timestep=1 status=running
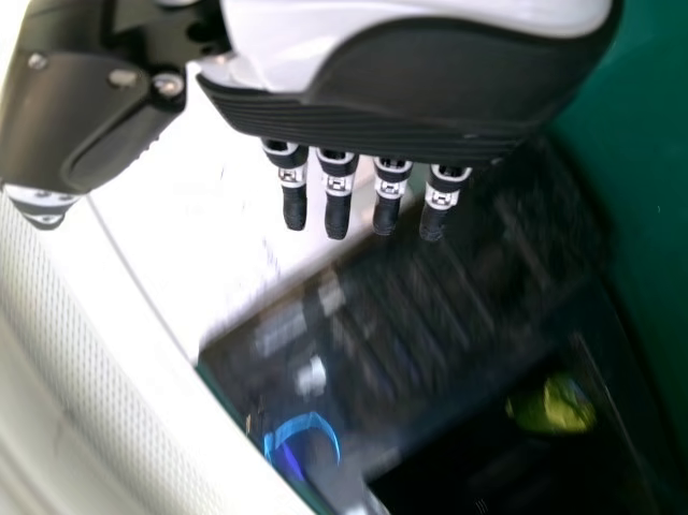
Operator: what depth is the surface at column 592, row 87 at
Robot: Approx. 0.187 m
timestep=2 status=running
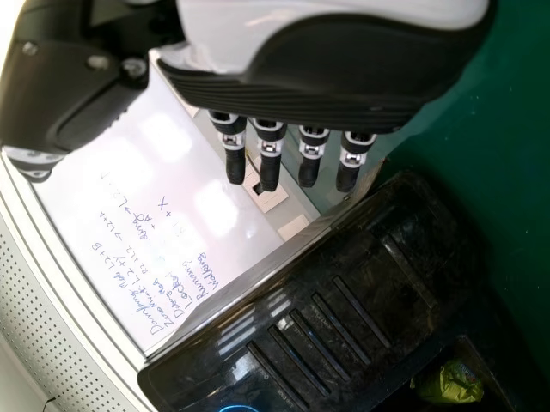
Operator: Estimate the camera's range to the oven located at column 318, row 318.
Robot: Approx. 0.199 m
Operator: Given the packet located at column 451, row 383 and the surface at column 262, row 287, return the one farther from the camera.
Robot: The packet located at column 451, row 383
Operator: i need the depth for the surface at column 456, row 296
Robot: Approx. 0.207 m
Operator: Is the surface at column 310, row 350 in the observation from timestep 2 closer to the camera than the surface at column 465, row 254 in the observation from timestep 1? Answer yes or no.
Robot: Yes
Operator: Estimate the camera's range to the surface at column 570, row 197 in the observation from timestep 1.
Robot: Approx. 0.230 m
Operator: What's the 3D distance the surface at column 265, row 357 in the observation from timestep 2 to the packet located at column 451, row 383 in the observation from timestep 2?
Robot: Approx. 0.195 m
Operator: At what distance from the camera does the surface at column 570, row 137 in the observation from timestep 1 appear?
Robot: Approx. 0.226 m
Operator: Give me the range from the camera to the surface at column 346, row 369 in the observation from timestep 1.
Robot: Approx. 0.217 m
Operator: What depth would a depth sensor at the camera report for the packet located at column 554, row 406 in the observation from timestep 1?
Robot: Approx. 0.304 m
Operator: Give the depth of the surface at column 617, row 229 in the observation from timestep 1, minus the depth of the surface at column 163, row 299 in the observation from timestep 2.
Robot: -0.441 m
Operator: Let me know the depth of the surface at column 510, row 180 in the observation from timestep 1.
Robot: Approx. 0.229 m
